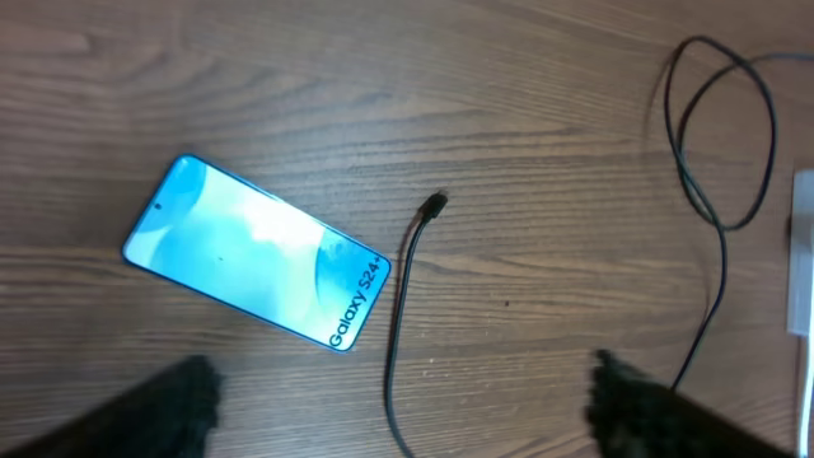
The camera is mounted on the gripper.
> Should the TCP slide left or right to align with the phone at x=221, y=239?
[a] left
[b] right
a
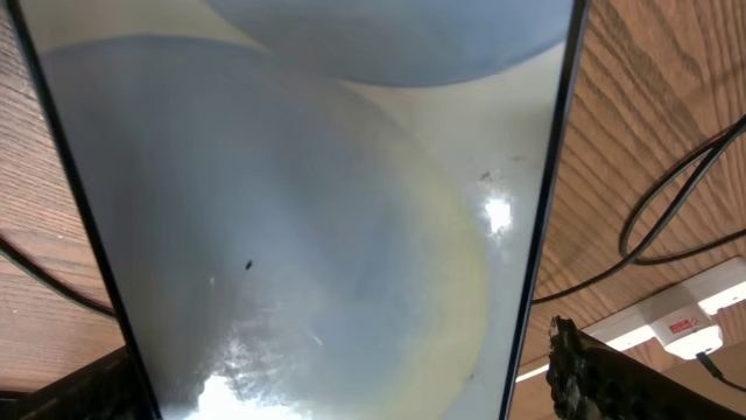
> Should the TCP slide left or right to align with the phone?
[a] right
[b] left
b
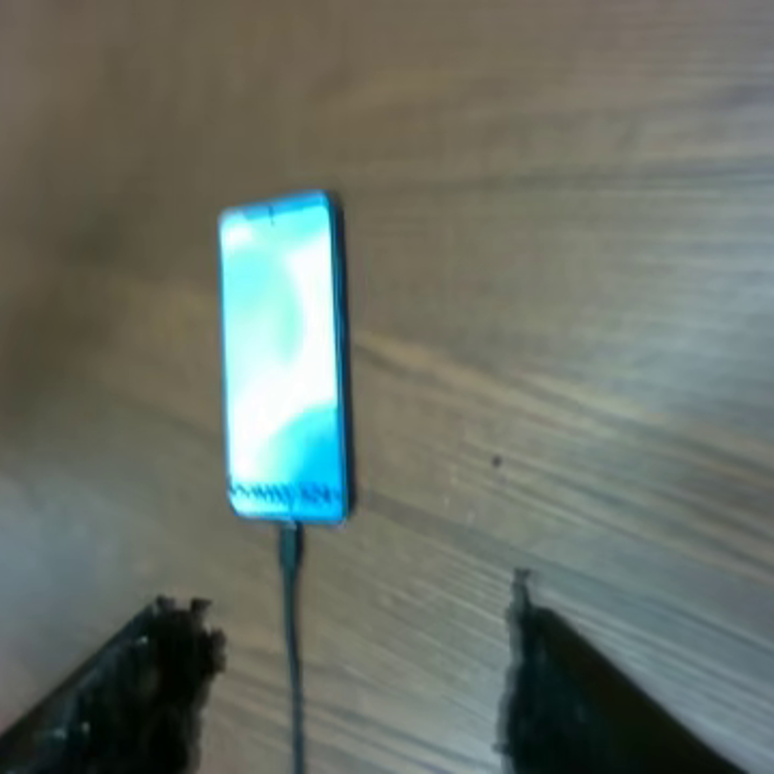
> Should the TCP slide left or right to align with the phone?
[a] right
[b] left
b
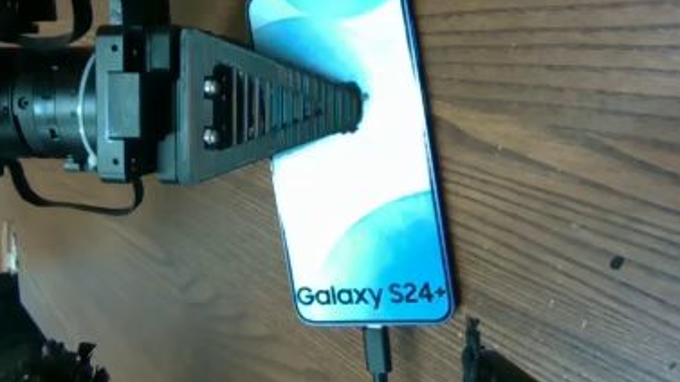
> Should the TCP slide left or right to align with the phone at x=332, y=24?
[a] left
[b] right
b
